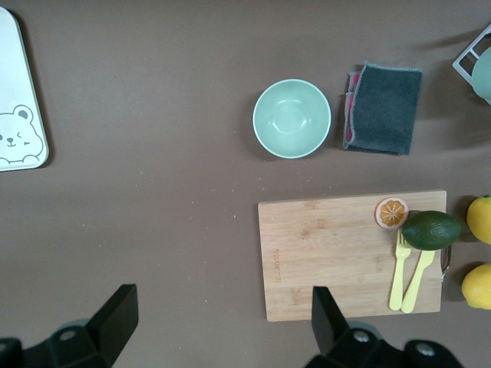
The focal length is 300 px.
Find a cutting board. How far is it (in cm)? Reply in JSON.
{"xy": [319, 241], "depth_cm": 53.3}
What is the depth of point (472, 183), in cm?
51.4
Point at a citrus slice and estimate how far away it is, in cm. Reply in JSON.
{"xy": [391, 211], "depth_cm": 51.3}
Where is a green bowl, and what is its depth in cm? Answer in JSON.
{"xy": [292, 111], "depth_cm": 48.9}
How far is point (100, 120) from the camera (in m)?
0.519
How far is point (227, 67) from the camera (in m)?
0.493
